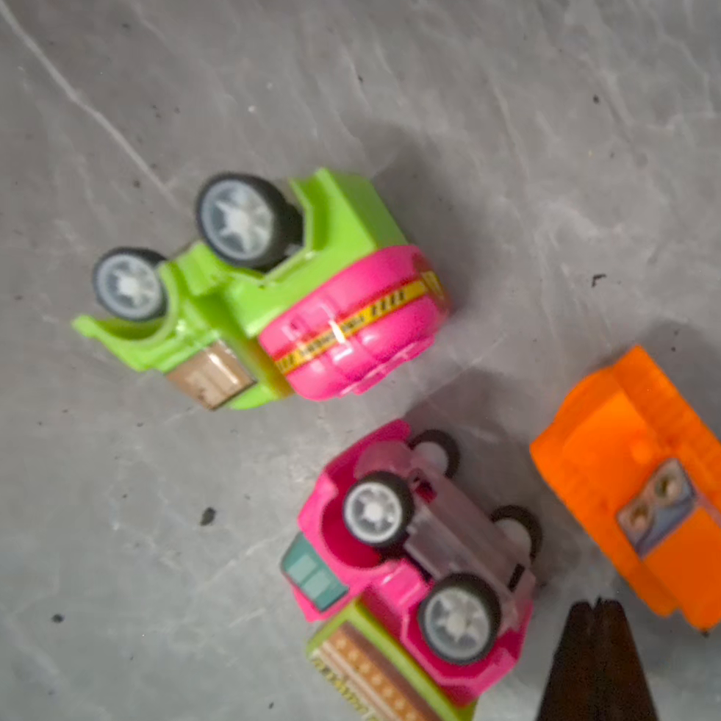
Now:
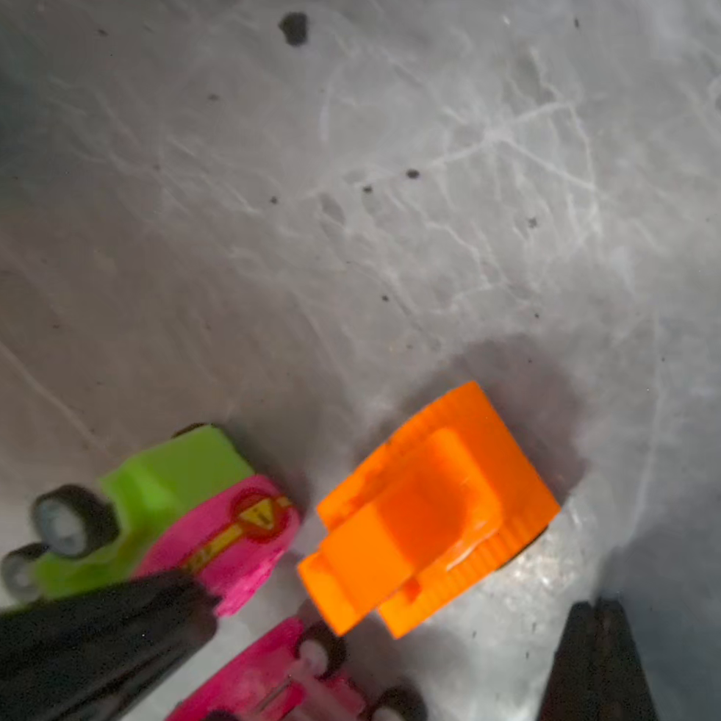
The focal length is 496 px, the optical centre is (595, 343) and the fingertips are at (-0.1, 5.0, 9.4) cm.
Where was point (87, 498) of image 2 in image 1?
[279, 195]
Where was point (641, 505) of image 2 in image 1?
out of view
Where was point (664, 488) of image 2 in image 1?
out of view
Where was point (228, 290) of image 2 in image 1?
[400, 44]
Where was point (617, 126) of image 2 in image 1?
out of view
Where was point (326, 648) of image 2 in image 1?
[446, 451]
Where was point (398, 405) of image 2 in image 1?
[583, 212]
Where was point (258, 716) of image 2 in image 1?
[412, 489]
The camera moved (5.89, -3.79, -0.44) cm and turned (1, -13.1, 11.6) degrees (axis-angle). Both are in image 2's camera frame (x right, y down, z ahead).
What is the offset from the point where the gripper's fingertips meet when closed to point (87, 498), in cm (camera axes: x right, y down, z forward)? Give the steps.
In image 1: (279, 195)
Lens distortion: small
Without the rotation = (279, 195) rotated by (-1, 13.1, -11.6) degrees = (402, 268)
Disparity in x = 402 - 87 = 315 px
Pixels from centre = 402 - 595 = -193 px
Depth = (focal length · move right - pixels from centre · move ahead) / disparity = (496 · 5.89 - (-193) · (-0.44)) / 315 = (2921.44 - 84.92) / 315 = 2836.52 / 315 = 9.0 cm
Right of the camera = (x - centre x) · depth / focal length = (87 - 595) · 9.0 / 496 = -9.2 cm
Down from the camera = (y - centre y) · depth / focal length = (498 - 343) · 9.0 / 496 = 2.8 cm
Offset = (right, down, depth) - fingertips = (-9.2, 2.8, 9.0) - (-0.1, 5.0, 9.4) = (-9.1, -2.2, -0.4) cm
Between the fingers? no
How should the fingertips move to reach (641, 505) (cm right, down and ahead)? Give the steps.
In image 1: out of view, so can't triangulate
Depth by eye ≈ 9.6 cm
Right of the camera ≈ 0.9 cm
Down from the camera ≈ 2.9 cm
Offset = (right, down, depth) - fingertips = (0.9, 2.9, 9.6) - (-0.1, 5.0, 9.4) = (1.0, -2.1, 0.2) cm
Between the fingers? no
